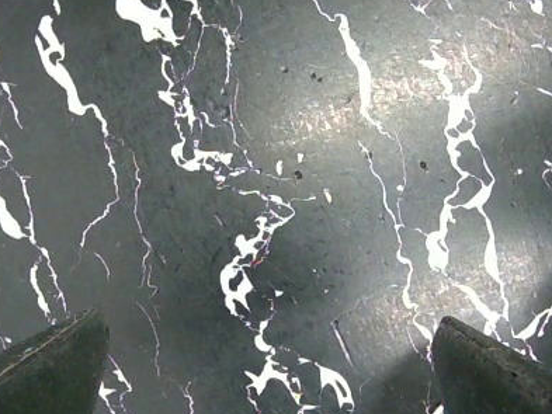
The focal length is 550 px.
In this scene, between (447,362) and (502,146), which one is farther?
(502,146)

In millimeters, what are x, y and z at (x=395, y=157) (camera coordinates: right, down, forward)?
(61, -25, 284)

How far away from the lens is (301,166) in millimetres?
286

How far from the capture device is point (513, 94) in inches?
11.13

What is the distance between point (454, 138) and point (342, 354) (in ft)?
0.412

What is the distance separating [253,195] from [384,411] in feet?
0.441

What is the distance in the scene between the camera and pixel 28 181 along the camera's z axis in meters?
0.289

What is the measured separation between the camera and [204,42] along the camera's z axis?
0.286 m

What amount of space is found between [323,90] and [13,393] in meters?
0.223

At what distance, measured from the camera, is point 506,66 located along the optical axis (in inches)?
11.13

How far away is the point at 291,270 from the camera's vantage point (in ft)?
0.939

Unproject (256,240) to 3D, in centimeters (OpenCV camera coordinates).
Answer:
(-1.0, 1.8, 28.6)

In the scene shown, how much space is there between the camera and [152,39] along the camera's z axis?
0.940ft

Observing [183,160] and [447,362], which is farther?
[183,160]

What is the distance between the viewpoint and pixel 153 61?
0.287 metres

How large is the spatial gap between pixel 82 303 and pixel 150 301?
0.122 feet

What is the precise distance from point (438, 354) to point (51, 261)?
219 mm

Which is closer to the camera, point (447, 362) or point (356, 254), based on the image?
point (447, 362)

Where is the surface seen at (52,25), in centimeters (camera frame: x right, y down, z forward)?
(-11.4, -9.2, 28.8)

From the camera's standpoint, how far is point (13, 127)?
28.9cm

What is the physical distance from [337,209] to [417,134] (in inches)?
2.19
